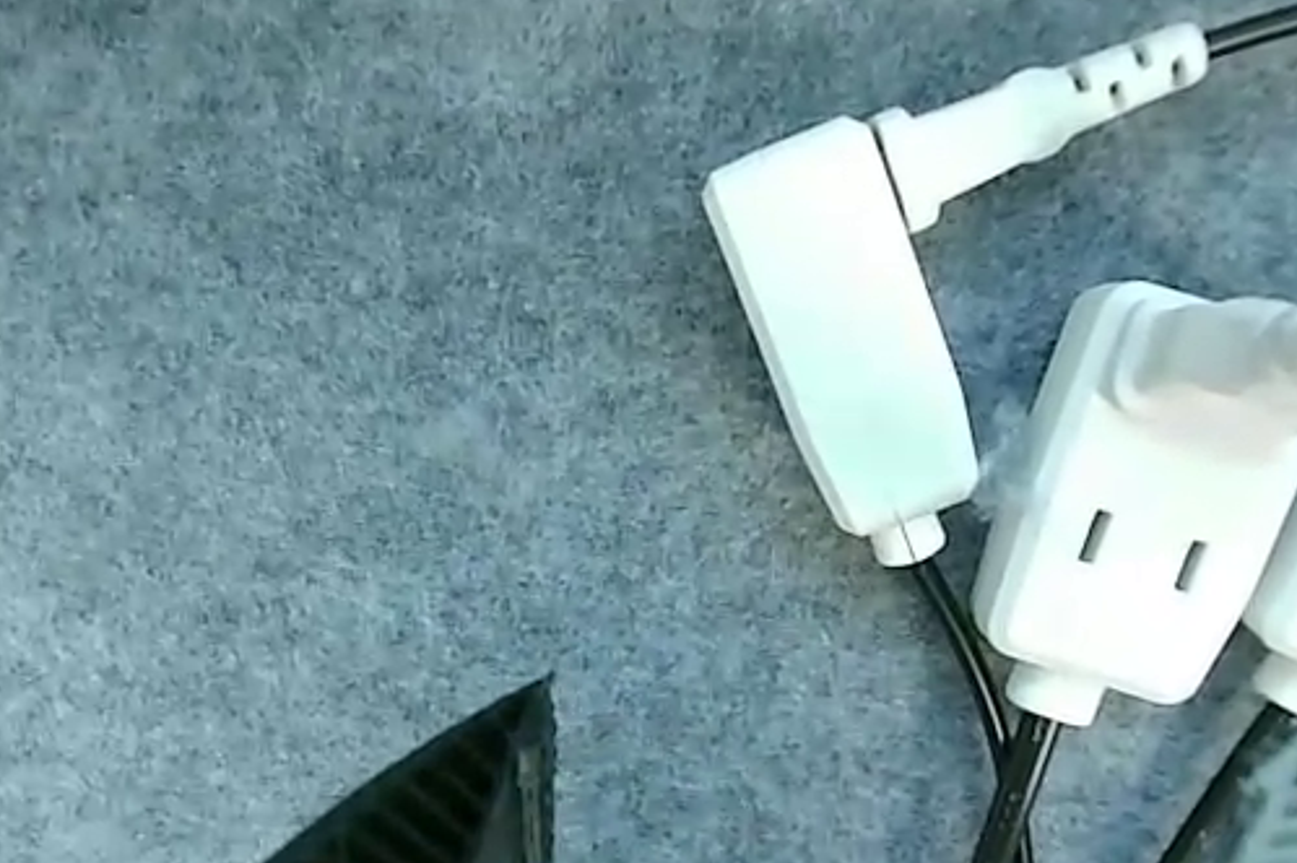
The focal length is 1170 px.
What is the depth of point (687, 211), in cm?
18.3
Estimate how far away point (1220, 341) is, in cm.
13.1
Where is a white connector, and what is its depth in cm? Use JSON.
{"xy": [1043, 92], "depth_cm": 15.3}
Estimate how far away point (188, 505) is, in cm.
21.0
